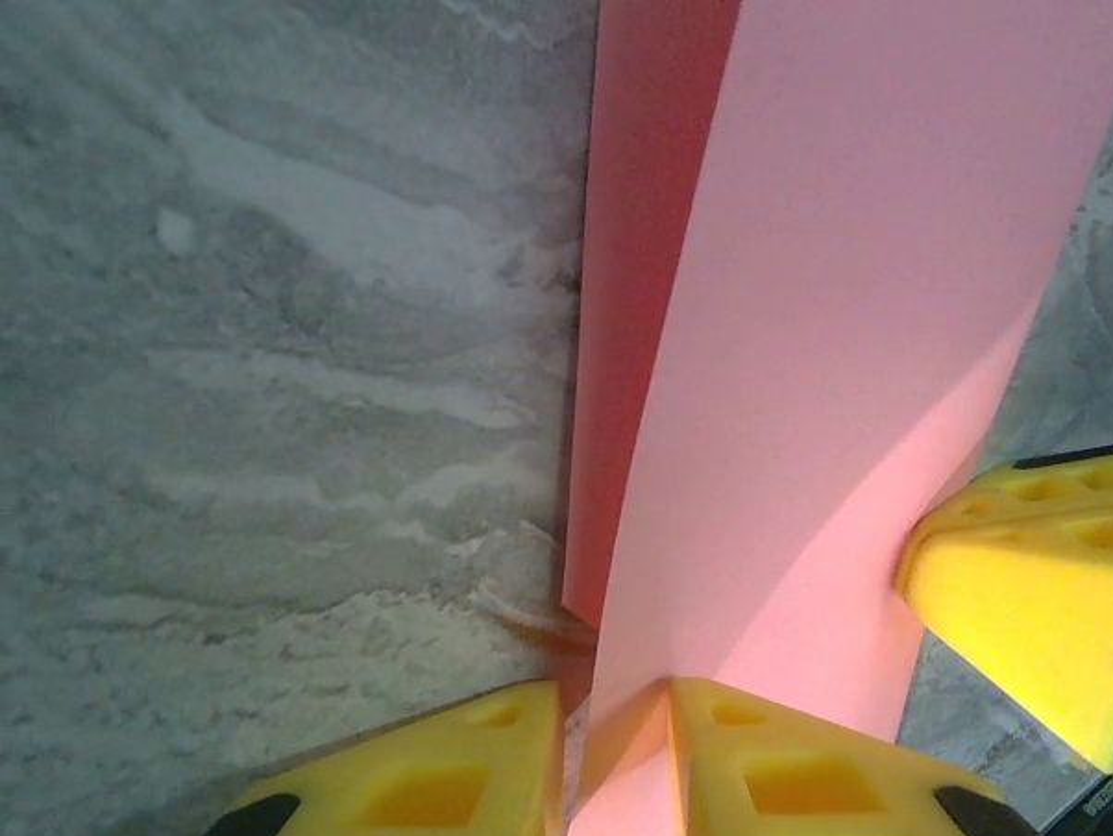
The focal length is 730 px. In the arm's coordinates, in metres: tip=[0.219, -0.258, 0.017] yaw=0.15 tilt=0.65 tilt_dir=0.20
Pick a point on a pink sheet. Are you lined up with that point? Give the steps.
Pink sheet: at (901, 148)
Spot straight below the gripper: (610, 717)
Error right in the image ~ 0.046 m
Error up in the image ~ 0.066 m
Image right, in the arm's axes = (cos(yaw), sin(yaw)) = (cos(0.15), sin(0.15)) = (0.989, 0.149)
Image up, in the arm's axes = (-sin(yaw), cos(yaw)) = (-0.149, 0.989)
Move = error right * image right + error up * image up = 0.046 * (0.989, 0.149) + 0.066 * (-0.149, 0.989) = (0.036, 0.072) m
Goal = tip + move = (0.219, -0.258) + (0.036, 0.072) = (0.255, -0.186) m
Length of the move = sqrt(0.036**2 + 0.072**2) = 0.080 m
Lined up (within 0.02 m)? 0.080 >= 0.02, so no
